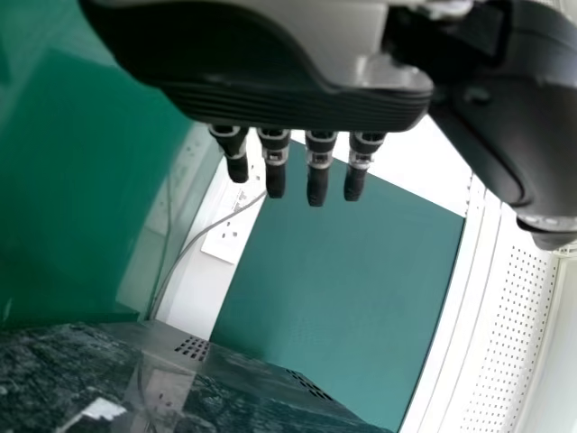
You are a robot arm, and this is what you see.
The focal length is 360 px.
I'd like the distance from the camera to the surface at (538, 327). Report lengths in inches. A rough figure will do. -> Maybe 28in.
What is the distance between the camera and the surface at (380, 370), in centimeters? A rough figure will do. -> It's roughly 60cm from the lens.
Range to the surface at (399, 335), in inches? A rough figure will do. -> Maybe 25in.
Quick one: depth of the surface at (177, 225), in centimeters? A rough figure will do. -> Depth: 46cm.
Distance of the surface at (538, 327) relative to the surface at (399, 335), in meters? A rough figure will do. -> 0.41m or so.
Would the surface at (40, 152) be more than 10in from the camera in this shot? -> no
